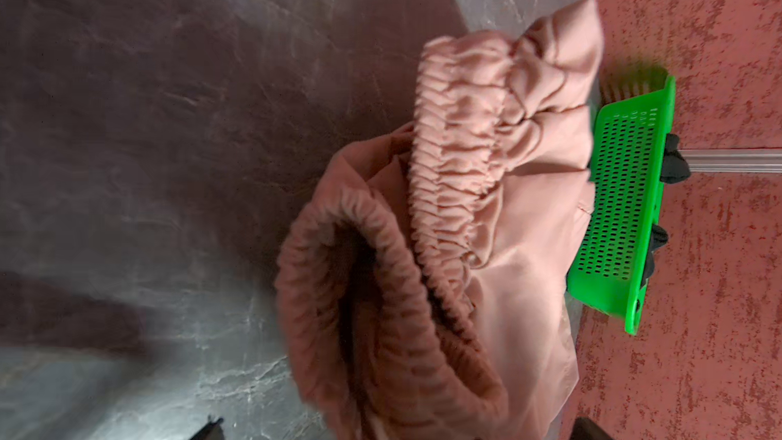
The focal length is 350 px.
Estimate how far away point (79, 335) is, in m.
0.090
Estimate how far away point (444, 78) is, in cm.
10.3
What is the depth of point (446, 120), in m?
0.104
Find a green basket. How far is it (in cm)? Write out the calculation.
Position in the image: (633, 125)
Endpoints: (601, 310), (640, 96)
Apparent size = sqrt((640 - 601)^2 + (310 - 96)^2) = 218 px
Actual size: about 31.4 cm
Distance from the camera = focal length * actual size / apparent size = 350 * 31.4 / 218 = 50.4 cm
